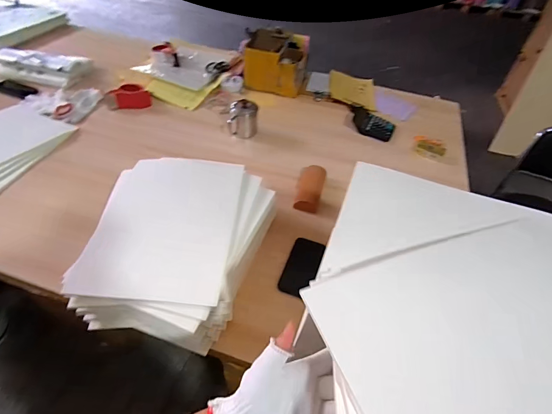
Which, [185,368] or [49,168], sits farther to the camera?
[185,368]

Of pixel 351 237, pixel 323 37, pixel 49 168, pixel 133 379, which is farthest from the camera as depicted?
pixel 323 37

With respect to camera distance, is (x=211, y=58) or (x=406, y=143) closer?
(x=406, y=143)

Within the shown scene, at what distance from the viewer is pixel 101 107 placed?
117.2 centimetres

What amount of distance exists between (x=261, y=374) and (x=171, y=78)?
1253mm

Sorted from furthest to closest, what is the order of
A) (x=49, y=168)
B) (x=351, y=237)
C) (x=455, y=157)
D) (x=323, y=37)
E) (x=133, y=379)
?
(x=323, y=37)
(x=133, y=379)
(x=455, y=157)
(x=49, y=168)
(x=351, y=237)

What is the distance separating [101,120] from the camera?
1132 mm

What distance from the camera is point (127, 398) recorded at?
1.356 metres

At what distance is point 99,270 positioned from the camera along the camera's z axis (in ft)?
2.025

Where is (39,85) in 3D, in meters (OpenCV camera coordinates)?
(-0.895, -0.458, 1.270)

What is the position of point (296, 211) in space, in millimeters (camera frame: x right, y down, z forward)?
(55, 13, 910)

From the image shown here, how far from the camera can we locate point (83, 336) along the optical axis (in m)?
1.514

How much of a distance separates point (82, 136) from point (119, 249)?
1.996 feet

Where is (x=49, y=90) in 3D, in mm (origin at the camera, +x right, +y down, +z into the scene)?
(-827, -423, 1224)

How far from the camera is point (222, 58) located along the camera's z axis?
1.478 m

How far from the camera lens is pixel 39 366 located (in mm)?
1457

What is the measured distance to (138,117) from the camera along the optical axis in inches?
45.98

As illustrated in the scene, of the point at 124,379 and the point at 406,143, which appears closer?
the point at 406,143

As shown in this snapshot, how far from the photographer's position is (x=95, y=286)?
602 mm

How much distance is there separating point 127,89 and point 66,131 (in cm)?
26.4

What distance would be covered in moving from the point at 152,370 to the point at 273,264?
99.9 cm

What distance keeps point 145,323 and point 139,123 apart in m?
0.760

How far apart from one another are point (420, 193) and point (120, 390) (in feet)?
4.740
